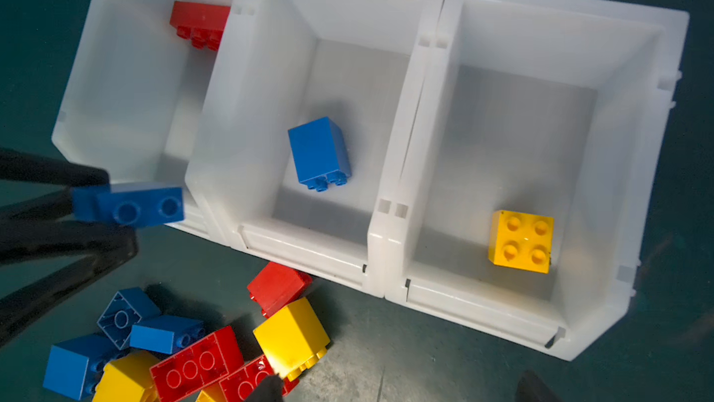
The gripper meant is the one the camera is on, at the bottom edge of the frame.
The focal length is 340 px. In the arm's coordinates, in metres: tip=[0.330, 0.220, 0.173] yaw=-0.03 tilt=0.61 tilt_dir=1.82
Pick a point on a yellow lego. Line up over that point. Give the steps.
Yellow lego: at (521, 234)
Spot straight below the gripper: (424, 312)
Offset right in the picture ~ 0.061 m
Offset up in the picture ~ 0.046 m
Picture right, in the arm's axes = (cos(yaw), sin(yaw)) = (cos(-0.03), sin(-0.03)) = (1.000, -0.030)
Picture up, in the arm's axes = (-sin(yaw), cos(yaw)) = (0.030, 1.000)
Move = offset right * picture right + offset up * picture up = 0.061 * (1.000, -0.030) + 0.046 * (0.030, 1.000) = (0.062, 0.044) m
New position = tip + move = (0.330, 0.220) + (0.062, 0.044) = (0.392, 0.264) m
Distance to move = sqrt(0.062**2 + 0.044**2) = 0.076 m
Lined up before the move (within 0.02 m)? 0.076 >= 0.02, so no
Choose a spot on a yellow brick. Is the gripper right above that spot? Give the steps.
Yellow brick: at (291, 334)
Spot straight below the gripper: (424, 312)
Offset right in the picture ~ -0.094 m
Offset up in the picture ~ -0.019 m
Picture right, in the arm's axes = (cos(yaw), sin(yaw)) = (cos(-0.03), sin(-0.03)) = (1.000, -0.030)
Picture up, in the arm's axes = (-sin(yaw), cos(yaw)) = (0.030, 1.000)
Move = offset right * picture right + offset up * picture up = -0.094 * (1.000, -0.030) + (-0.019) * (0.030, 1.000) = (-0.095, -0.016) m
New position = tip + move = (0.330, 0.220) + (-0.095, -0.016) = (0.235, 0.204) m
Distance to move = sqrt((-0.095)**2 + (-0.016)**2) = 0.096 m
Lined up (within 0.02 m)? 0.096 >= 0.02, so no
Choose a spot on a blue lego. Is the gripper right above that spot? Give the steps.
Blue lego: at (78, 359)
Spot straight below the gripper: (424, 312)
Offset right in the picture ~ -0.277 m
Offset up in the picture ~ -0.044 m
Picture right, in the arm's axes = (cos(yaw), sin(yaw)) = (cos(-0.03), sin(-0.03)) = (1.000, -0.030)
Picture up, in the arm's axes = (-sin(yaw), cos(yaw)) = (0.030, 1.000)
Move = offset right * picture right + offset up * picture up = -0.277 * (1.000, -0.030) + (-0.044) * (0.030, 1.000) = (-0.278, -0.036) m
New position = tip + move = (0.330, 0.220) + (-0.278, -0.036) = (0.052, 0.184) m
Distance to move = sqrt((-0.278)**2 + (-0.036)**2) = 0.280 m
Lined up (within 0.02 m)? 0.280 >= 0.02, so no
